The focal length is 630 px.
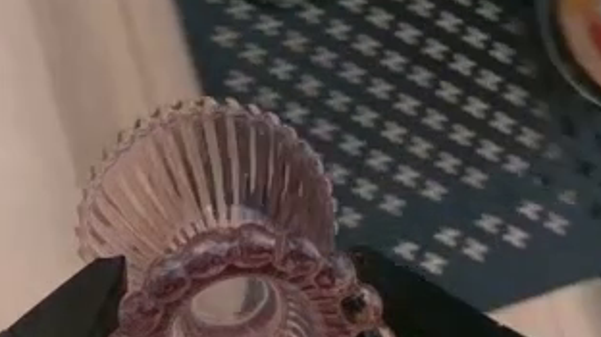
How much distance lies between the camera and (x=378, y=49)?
23.3cm

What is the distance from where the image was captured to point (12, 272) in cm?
31.9

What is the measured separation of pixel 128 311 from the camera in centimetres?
8.0

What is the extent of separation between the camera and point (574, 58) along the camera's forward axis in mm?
241

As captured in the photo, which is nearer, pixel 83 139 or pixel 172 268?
pixel 172 268

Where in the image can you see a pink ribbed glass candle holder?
(226, 282)

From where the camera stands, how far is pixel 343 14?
0.23 metres

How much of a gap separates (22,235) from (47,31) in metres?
0.11

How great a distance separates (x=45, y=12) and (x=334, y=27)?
18.6cm

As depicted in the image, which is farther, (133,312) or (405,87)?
(405,87)

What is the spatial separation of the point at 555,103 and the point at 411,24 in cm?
6.1

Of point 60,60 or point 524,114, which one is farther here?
point 60,60

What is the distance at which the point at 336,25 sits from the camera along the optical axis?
0.23 meters

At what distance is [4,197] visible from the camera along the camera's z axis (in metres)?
0.32

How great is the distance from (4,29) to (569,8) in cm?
26.8

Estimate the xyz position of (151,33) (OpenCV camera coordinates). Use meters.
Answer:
(-0.084, -0.076, 0.344)

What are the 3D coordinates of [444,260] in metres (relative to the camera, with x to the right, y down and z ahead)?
(0.049, 0.033, 0.235)

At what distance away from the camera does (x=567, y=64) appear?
0.809 feet
